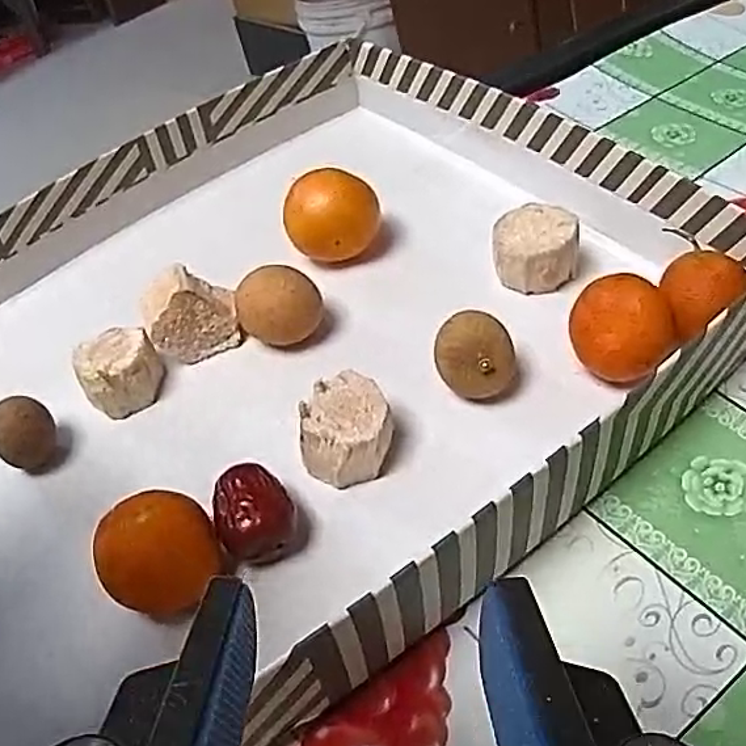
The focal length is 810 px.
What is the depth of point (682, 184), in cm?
24.0
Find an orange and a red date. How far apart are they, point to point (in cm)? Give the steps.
Orange: pixel (154, 547), depth ≈ 19.2 cm
Red date: pixel (256, 518), depth ≈ 20.4 cm
Gap across the image ≈ 2.5 cm
Depth gap = 20.4 − 19.2 = 1.2 cm
Distance = √(gap across the image² + depth gap²) = √(2.5² + 1.2²) = 2.8 cm
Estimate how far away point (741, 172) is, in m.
0.304
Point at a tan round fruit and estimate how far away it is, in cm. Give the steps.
Pixel: (475, 352)
Edges: (463, 310), (485, 399)
Apparent size = √((485 − 463)² + (399 − 310)²) = 92 px
True size ≈ 2.6 cm
Depth = focal length × true size ÷ apparent size = 810 × 2.6 ÷ 92 = 22.9 cm
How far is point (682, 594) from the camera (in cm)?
18.6
